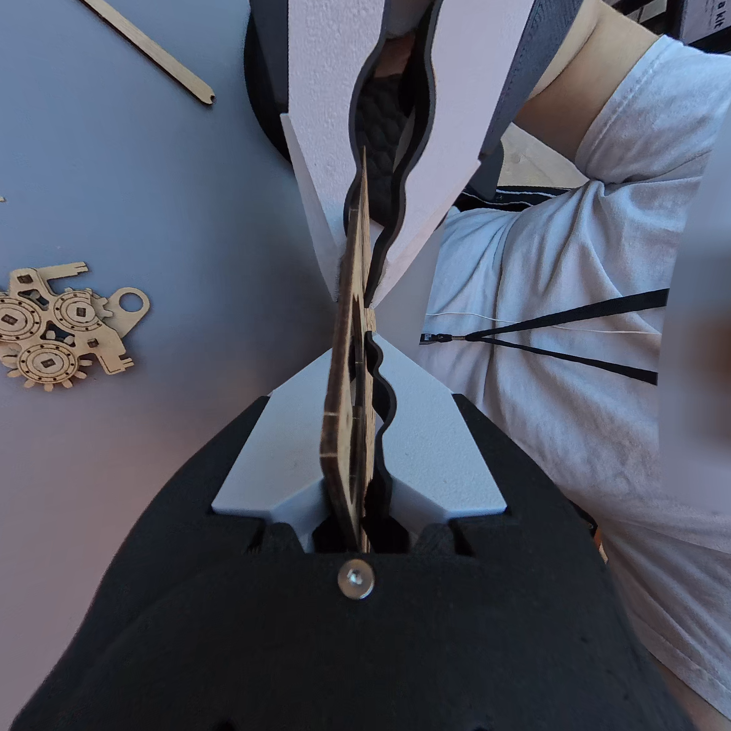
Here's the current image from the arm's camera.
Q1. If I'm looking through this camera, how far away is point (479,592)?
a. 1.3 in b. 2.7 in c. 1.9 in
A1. c.

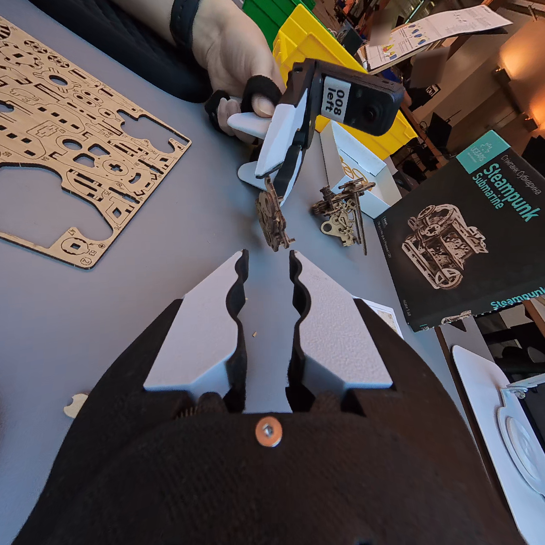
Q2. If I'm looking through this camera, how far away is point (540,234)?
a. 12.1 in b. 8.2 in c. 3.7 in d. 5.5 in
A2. b.

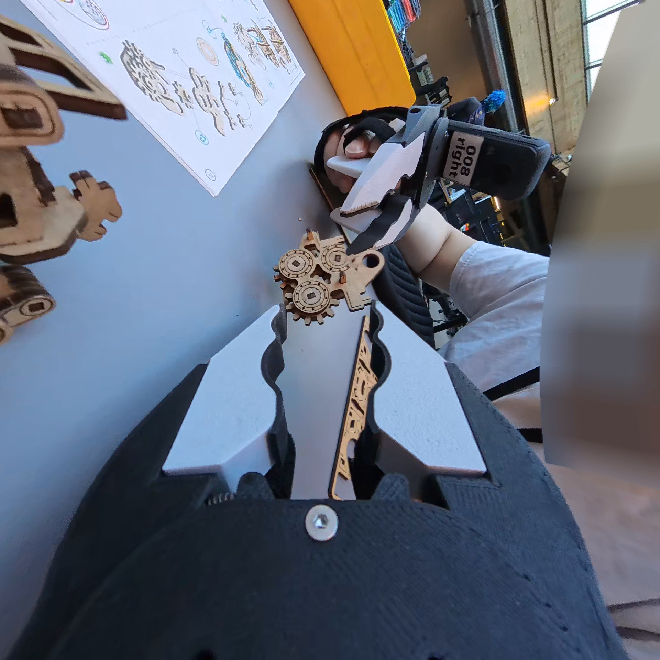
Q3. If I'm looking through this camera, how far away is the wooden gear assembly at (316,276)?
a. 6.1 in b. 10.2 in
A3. a.

